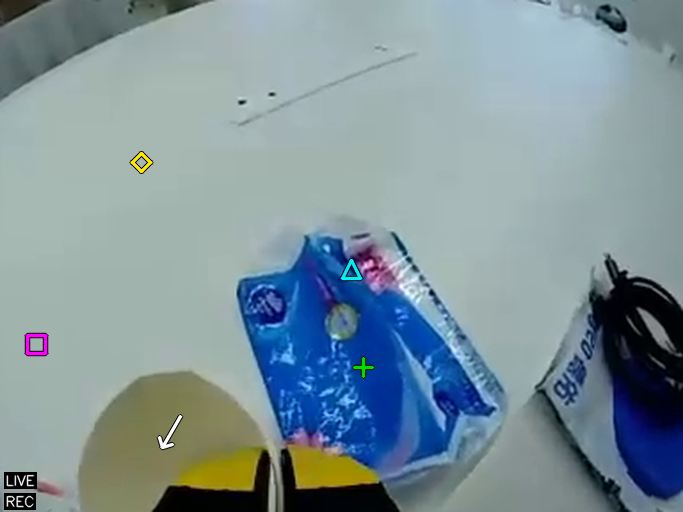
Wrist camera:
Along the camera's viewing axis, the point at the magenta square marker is eighteen centimetres out.
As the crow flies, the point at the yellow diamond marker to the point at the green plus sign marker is twenty-seven centimetres.
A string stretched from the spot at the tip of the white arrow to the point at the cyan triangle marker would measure thirteen centimetres.
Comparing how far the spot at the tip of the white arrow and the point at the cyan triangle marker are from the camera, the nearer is the spot at the tip of the white arrow.
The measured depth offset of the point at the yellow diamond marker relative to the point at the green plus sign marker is twelve centimetres.
